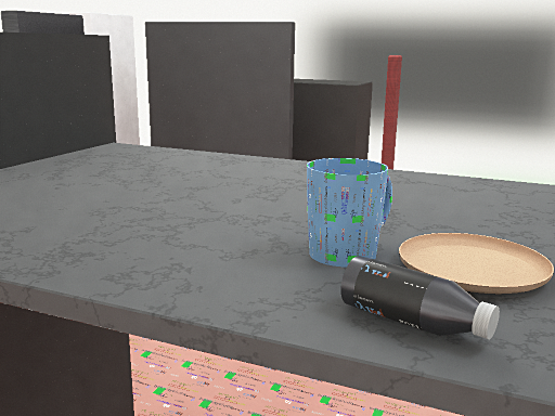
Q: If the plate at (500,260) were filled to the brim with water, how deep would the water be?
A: 1.3 centimetres.
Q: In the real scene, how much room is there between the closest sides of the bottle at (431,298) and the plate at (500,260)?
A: 5.8 centimetres.
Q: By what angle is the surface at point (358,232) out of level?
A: 86 degrees.
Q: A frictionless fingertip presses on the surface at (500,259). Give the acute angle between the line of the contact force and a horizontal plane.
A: 90 degrees.
